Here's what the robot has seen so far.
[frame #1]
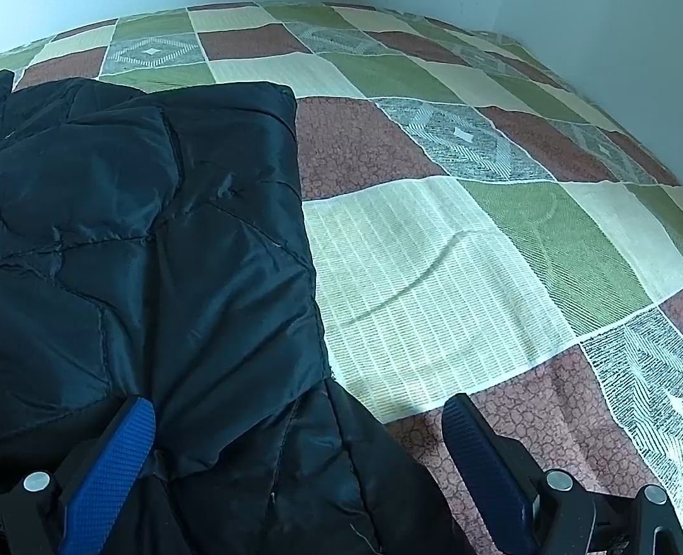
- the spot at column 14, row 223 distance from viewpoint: 0.108 meters.
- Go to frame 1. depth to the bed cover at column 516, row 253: 0.166 meters.
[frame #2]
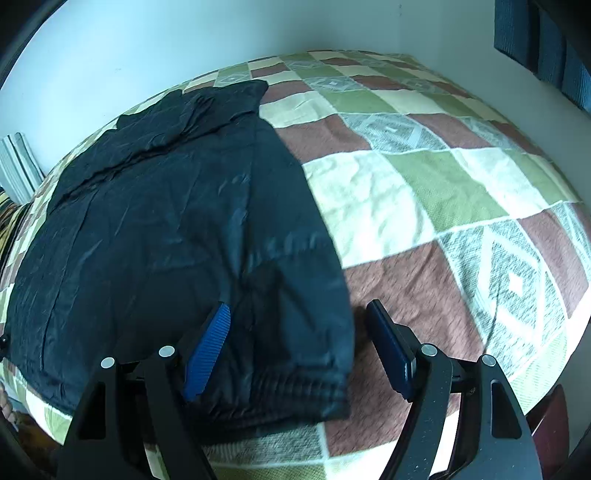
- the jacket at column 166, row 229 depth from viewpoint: 0.158 meters.
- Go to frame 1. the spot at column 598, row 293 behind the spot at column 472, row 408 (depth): 0.064 meters.
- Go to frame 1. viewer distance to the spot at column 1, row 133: 0.147 meters.
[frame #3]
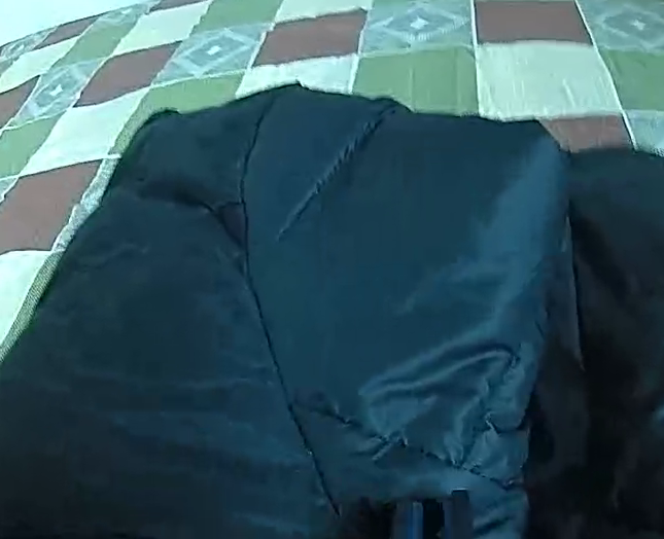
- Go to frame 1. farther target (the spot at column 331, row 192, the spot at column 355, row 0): The spot at column 355, row 0.
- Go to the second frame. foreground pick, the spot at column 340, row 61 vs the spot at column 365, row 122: The spot at column 365, row 122.
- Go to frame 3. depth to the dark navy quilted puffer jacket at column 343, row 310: 0.147 meters.
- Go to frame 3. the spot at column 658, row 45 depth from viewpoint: 0.451 meters.
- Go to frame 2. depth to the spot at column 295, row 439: 0.079 meters.
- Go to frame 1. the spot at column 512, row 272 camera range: 0.157 meters.
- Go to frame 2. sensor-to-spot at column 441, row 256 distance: 0.121 meters.
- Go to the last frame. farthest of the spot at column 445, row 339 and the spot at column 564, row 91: The spot at column 564, row 91.
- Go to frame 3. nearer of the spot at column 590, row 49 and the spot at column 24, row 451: The spot at column 24, row 451.
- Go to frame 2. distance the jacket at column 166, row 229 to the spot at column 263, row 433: 0.158 meters.
